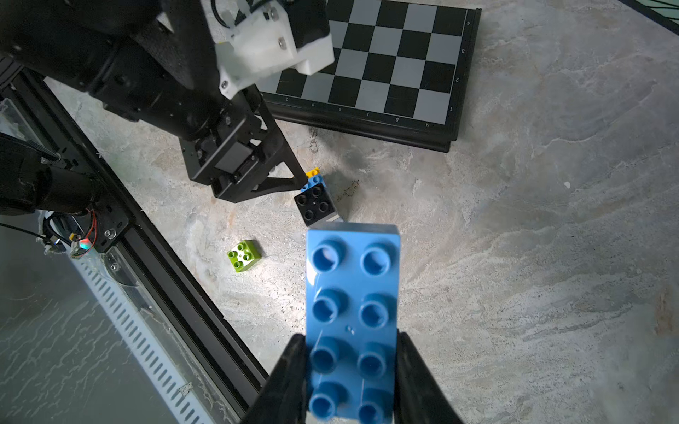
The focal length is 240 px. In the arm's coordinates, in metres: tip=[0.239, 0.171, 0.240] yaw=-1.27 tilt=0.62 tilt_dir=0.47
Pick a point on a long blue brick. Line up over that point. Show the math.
Long blue brick: pixel (352, 294)
Where the gripper would land: (347, 345)
Offset right in the picture ≈ 0.004 m
Offset up in the picture ≈ 0.022 m
Picture right, in the arm's axes = (cos(yaw), sin(yaw)) = (cos(-1.27), sin(-1.27)) = (0.296, -0.955)
Picture up, in the arm's axes = (-sin(yaw), cos(yaw)) = (0.955, 0.296)
Move = offset right · picture right + offset up · picture up = 0.004 · (0.296, -0.955) + 0.022 · (0.955, 0.296) = (0.022, 0.003) m
Target = tip + move = (0.239, 0.171) + (0.022, 0.003) = (0.261, 0.174) m
Distance to move = √(0.022² + 0.003²) = 0.022 m
Lined up before the move (within 0.02 m)? 0.022 ≥ 0.02, so no
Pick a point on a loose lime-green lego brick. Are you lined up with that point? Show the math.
Loose lime-green lego brick: pixel (244, 255)
Where the gripper would land: (347, 345)
Offset right in the picture ≈ -0.174 m
Offset up in the picture ≈ 0.024 m
Picture right, in the arm's axes = (cos(yaw), sin(yaw)) = (cos(-1.27), sin(-1.27)) = (0.296, -0.955)
Picture up, in the arm's axes = (-sin(yaw), cos(yaw)) = (0.955, 0.296)
Move = offset right · picture right + offset up · picture up = -0.174 · (0.296, -0.955) + 0.024 · (0.955, 0.296) = (-0.029, 0.173) m
Target = tip + move = (0.239, 0.171) + (-0.029, 0.173) = (0.210, 0.344) m
Distance to move = √((-0.029)² + 0.173²) = 0.175 m
Lined up (within 0.02 m)? 0.175 ≥ 0.02, so no
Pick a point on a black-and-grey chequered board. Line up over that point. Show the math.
Black-and-grey chequered board: pixel (397, 65)
Where the gripper would land: (347, 345)
Offset right in the picture ≈ 0.042 m
Offset up in the picture ≈ 0.260 m
Picture right, in the arm's axes = (cos(yaw), sin(yaw)) = (cos(-1.27), sin(-1.27)) = (0.296, -0.955)
Picture up, in the arm's axes = (-sin(yaw), cos(yaw)) = (0.955, 0.296)
Move = offset right · picture right + offset up · picture up = 0.042 · (0.296, -0.955) + 0.260 · (0.955, 0.296) = (0.261, 0.037) m
Target = tip + move = (0.239, 0.171) + (0.261, 0.037) = (0.500, 0.208) m
Distance to move = √(0.261² + 0.037²) = 0.264 m
Lined up before the move (within 0.02 m)? 0.264 ≥ 0.02, so no
